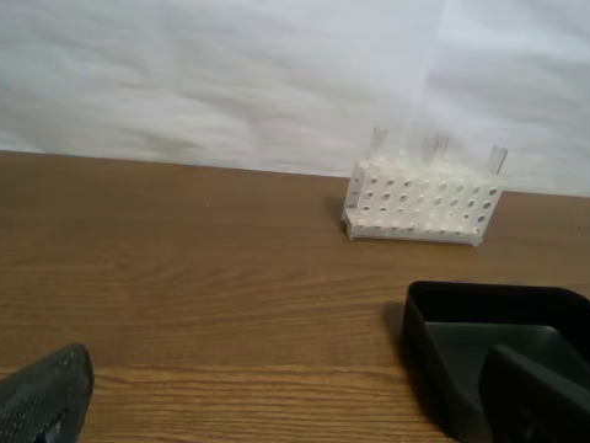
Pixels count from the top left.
The Euclidean distance from the gripper fingertips to the tray @ (538, 351) is 36 cm.
